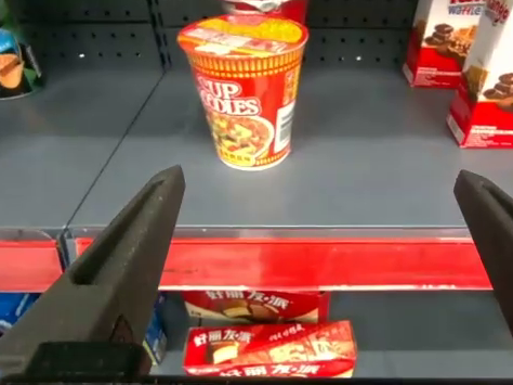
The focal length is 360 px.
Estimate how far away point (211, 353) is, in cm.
49.4
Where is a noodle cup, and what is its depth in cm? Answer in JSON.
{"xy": [241, 48], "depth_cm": 24.8}
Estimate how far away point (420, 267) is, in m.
0.26
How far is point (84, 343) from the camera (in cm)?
6.0
